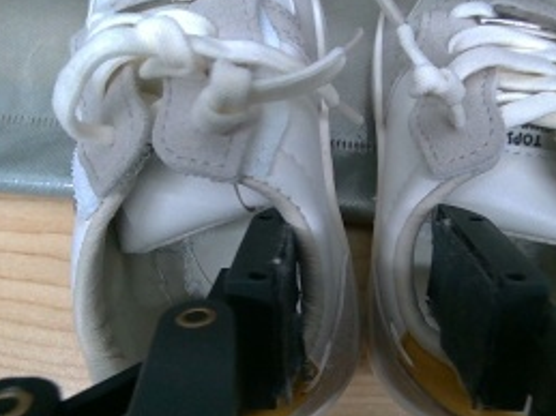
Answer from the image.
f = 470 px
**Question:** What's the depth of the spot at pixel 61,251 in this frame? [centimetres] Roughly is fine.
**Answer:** 17 centimetres

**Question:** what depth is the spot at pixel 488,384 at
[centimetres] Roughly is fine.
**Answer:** 7 centimetres

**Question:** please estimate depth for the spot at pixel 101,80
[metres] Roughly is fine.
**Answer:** 0.10 metres

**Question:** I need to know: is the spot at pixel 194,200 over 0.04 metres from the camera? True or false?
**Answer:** true

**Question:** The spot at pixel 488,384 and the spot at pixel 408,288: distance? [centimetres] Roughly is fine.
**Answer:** 3 centimetres

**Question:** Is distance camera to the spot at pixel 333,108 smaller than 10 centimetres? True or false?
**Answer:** false

